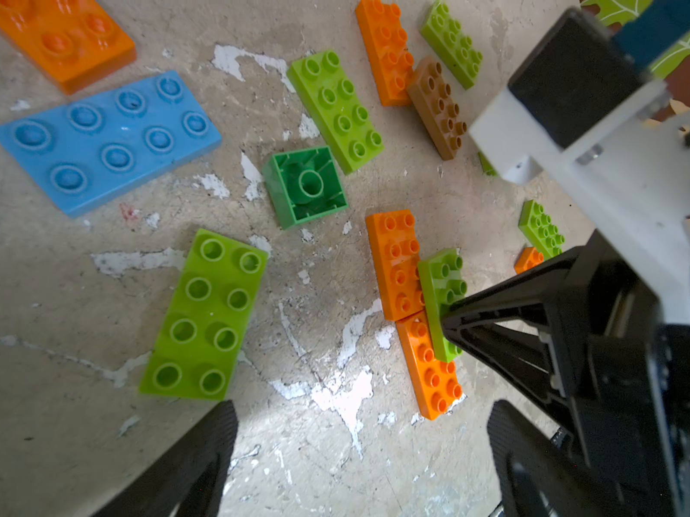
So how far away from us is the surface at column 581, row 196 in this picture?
8.9 centimeters
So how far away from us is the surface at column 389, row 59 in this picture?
18.9 centimeters
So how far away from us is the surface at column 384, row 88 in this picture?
19.5 centimeters
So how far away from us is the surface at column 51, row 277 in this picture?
11.4 centimeters
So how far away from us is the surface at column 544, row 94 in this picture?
9.0 centimeters
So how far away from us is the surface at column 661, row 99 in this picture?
7.7 centimeters
